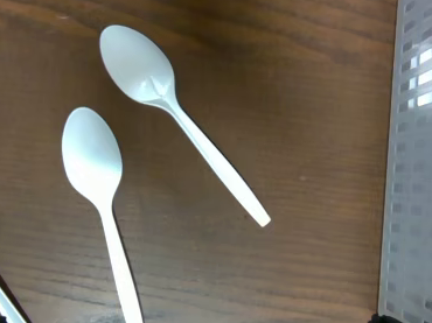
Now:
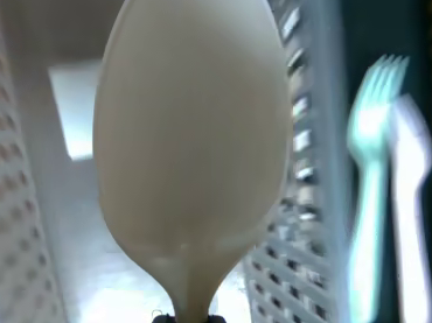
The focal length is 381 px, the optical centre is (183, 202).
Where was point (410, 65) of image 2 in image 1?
out of view
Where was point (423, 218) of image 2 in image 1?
out of view
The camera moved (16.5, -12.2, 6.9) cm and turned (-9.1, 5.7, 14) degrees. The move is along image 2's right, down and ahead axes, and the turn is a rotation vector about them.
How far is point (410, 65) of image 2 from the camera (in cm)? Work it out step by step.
In image 1: out of view, so can't triangulate
Depth ~ 21.9 cm
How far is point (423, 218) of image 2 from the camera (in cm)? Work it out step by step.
In image 1: out of view, so can't triangulate
Depth ~ 23.3 cm
